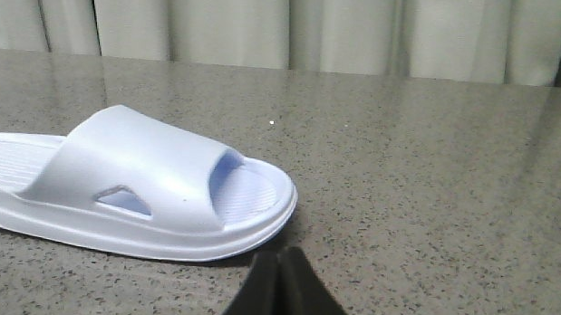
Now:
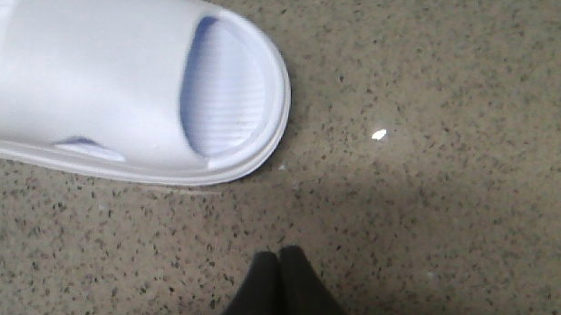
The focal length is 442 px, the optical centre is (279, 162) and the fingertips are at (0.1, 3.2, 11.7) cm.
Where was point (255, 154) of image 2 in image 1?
[264, 223]
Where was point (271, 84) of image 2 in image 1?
[281, 186]
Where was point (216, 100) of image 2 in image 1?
[235, 202]
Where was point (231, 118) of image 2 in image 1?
[246, 209]
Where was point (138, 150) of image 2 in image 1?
[168, 201]
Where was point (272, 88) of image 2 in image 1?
[282, 188]
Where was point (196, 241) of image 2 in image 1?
[197, 305]
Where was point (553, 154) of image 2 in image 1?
[536, 269]
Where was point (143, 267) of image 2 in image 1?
out of view
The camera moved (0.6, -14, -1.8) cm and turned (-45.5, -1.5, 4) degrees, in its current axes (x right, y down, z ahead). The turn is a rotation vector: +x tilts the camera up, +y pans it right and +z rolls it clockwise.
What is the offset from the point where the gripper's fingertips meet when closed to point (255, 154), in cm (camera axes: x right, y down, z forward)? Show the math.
Match in image 1: (264, 223)
Lens distortion: small
With the camera's turn undone = (264, 223) rotated by (45.5, 1.5, -4) degrees = (264, -178)
Parallax in y = -178 − 154 = -332 px
Pixels from centre = -178 − 162 = -340 px
Depth = (focal length × move down − pixels from centre × move ahead) ÷ parallax = (442 × (-14) − (-340) × (-1.8)) ÷ (-332) = (-6188 − 612) ÷ (-332) = -6800 ÷ (-332) = 20.5 cm
Right of the camera = (x − centre x) × depth ÷ focal length = (255 − 279) × 20.5 ÷ 442 = -1.1 cm
Down from the camera = (y − centre y) × depth ÷ focal length = (154 − 162) × 20.5 ÷ 442 = -0.4 cm
From the fingertips = (right, down, depth) − fingertips = (-1.1, -0.4, 20.5) − (0.1, 3.2, 11.7) = (-1.2, -3.6, 8.8) cm
Would closing now pinch that exact spot? no
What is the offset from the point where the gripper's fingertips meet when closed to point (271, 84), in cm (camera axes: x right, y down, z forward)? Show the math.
Match in image 1: (281, 186)
Lens distortion: small
With the camera's turn undone = (281, 186) rotated by (45.5, 1.5, -4) degrees = (282, -242)
Parallax in y = -242 − 84 = -326 px
Pixels from centre = -242 − 162 = -404 px
Depth = (focal length × move down − pixels from centre × move ahead) ÷ parallax = (442 × (-14) − (-404) × (-1.8)) ÷ (-326) = (-6188 − 727.2) ÷ (-326) = -6915.2 ÷ (-326) = 21.2 cm
Right of the camera = (x − centre x) × depth ÷ focal length = (271 − 279) × 21.2 ÷ 442 = -0.4 cm
Down from the camera = (y − centre y) × depth ÷ focal length = (84 − 162) × 21.2 ÷ 442 = -3.7 cm
From the fingertips = (right, down, depth) − fingertips = (-0.4, -3.7, 21.2) − (0.1, 3.2, 11.7) = (-0.5, -6.9, 9.5) cm
Would closing now pinch that exact spot? no
